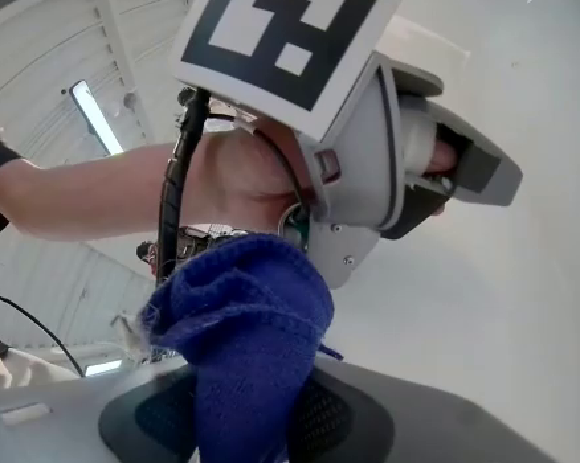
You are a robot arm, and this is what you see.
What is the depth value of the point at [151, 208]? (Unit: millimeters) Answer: 114 millimeters
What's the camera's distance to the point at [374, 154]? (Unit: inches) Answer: 3.3 inches
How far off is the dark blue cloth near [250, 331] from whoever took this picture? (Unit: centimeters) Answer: 5.3 centimeters
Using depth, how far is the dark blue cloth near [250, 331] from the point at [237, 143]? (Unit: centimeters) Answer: 10.3 centimeters
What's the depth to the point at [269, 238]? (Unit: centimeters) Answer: 7.4 centimeters
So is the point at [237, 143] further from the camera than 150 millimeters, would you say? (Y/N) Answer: N
